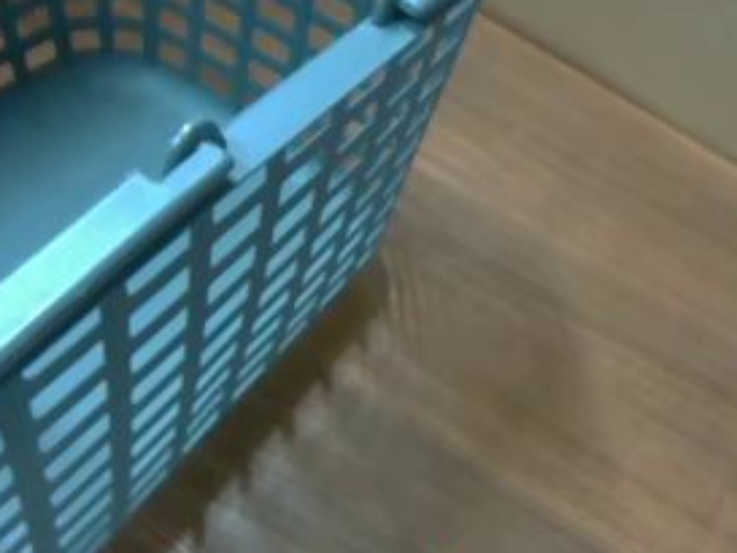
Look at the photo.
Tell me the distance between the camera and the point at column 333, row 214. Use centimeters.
about 39.0 centimetres
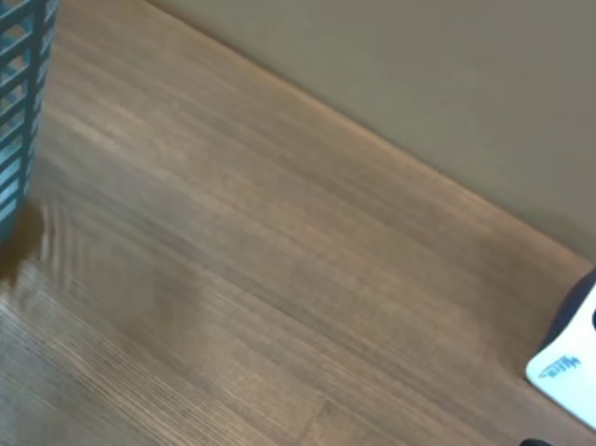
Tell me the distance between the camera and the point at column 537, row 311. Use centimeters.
about 60.1 centimetres
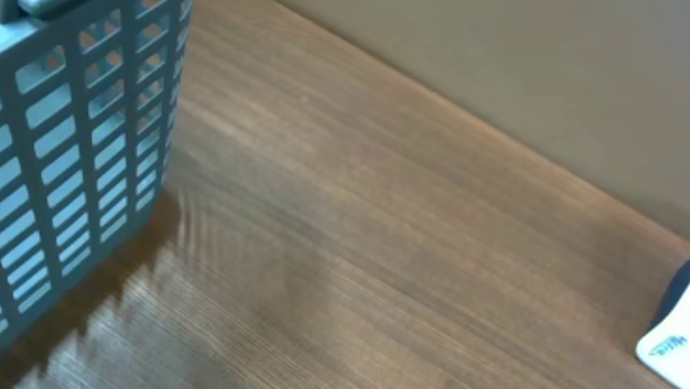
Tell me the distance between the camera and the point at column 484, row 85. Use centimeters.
about 64.4 centimetres
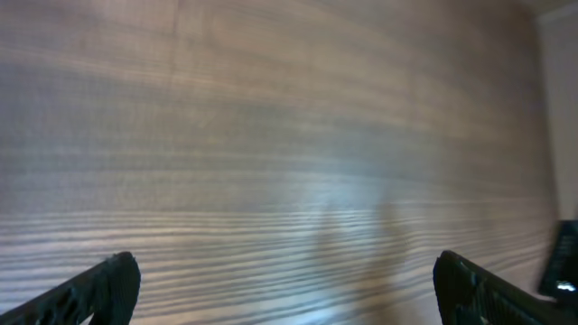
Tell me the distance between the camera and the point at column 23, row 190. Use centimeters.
about 22.5 centimetres
